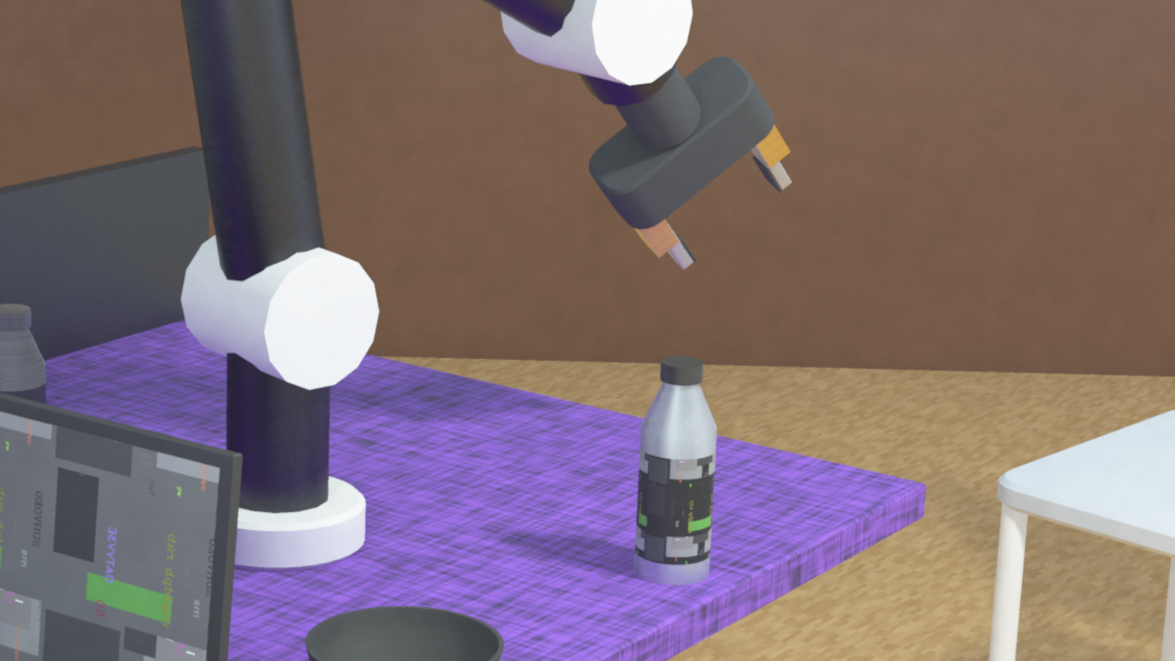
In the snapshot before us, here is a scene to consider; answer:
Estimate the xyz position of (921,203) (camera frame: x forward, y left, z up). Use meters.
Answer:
(4.917, -0.603, 0.229)

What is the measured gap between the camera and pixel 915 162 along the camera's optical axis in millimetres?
4896

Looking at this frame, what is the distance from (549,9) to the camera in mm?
1940

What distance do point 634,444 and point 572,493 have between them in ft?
0.461

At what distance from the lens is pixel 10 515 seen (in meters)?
1.609

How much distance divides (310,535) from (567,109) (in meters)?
2.984

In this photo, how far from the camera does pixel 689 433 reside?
6.202 ft

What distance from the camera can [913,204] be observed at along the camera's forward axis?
4916 millimetres

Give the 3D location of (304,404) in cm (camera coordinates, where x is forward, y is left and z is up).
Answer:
(191.1, 19.9, -5.2)

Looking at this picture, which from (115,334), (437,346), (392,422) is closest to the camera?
(392,422)

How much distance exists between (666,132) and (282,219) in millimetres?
347

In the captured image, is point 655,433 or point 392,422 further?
point 392,422

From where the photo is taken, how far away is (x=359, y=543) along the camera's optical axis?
1952 mm

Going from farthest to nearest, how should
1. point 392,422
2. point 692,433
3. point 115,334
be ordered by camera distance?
1. point 115,334
2. point 392,422
3. point 692,433

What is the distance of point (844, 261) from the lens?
4939 mm

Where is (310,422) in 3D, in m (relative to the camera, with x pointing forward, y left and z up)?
(1.919, 0.195, -0.065)

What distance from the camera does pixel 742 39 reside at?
189.83 inches

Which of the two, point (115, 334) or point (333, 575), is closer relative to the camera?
point (333, 575)

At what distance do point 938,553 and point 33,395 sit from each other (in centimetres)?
224.1

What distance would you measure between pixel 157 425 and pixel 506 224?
2687 millimetres

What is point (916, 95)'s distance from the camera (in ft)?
15.955

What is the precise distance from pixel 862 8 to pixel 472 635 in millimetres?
3227
